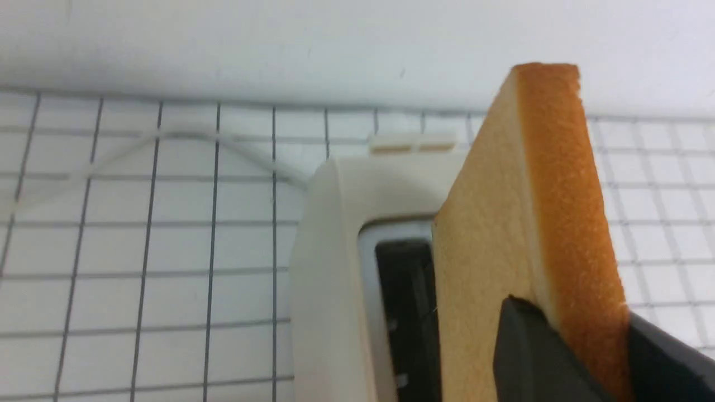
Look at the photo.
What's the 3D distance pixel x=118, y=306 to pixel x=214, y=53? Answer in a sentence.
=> The Euclidean distance from pixel x=118, y=306 to pixel x=214, y=53 measures 8.4 inches.
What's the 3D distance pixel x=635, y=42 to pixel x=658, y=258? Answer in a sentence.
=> The Euclidean distance from pixel x=635, y=42 to pixel x=658, y=258 measures 7.9 inches.
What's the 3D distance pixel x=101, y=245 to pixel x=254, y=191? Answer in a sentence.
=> The Euclidean distance from pixel x=101, y=245 to pixel x=254, y=191 measures 4.8 inches.
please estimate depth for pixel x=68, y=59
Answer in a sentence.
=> Measured from the camera, pixel x=68, y=59 is 16.2 inches away.
